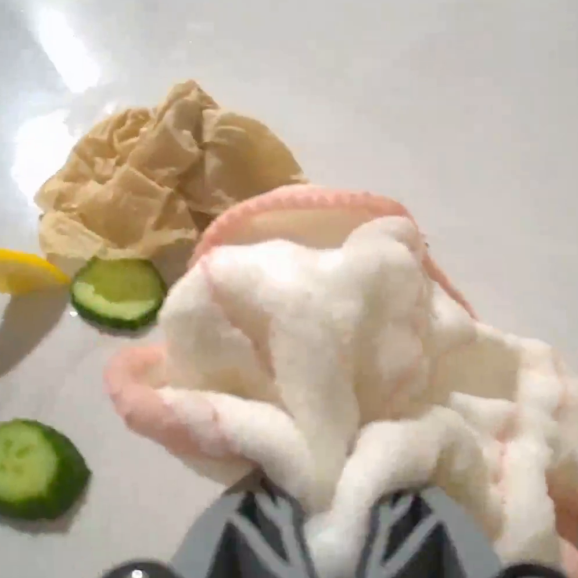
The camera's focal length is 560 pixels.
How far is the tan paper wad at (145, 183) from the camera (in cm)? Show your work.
Real span ~ 8.2 cm
Endpoints: (39, 245), (257, 119)
Span in the image = sqrt((257 - 39)**2 + (245 - 119)**2) = 252 px
Distance from the camera = focal length * real span / span in the image = 560 * 8.2 / 252 = 18.2 cm
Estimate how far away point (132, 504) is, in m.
0.15
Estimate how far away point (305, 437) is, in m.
0.09
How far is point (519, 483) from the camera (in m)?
0.11
